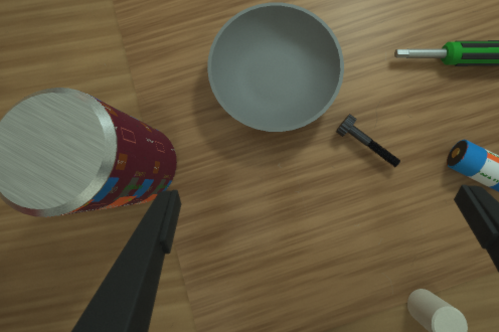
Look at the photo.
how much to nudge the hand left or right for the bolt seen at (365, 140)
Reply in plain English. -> Should be 66 millimeters right.
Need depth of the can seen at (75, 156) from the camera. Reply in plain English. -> The camera is 159 millimeters from the can seen at (75, 156).
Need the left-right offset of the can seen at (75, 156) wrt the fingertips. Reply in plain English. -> Close to 113 millimeters left.
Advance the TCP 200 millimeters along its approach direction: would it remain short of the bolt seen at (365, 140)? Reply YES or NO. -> NO
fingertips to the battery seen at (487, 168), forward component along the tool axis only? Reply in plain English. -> Roughly 94 millimeters.
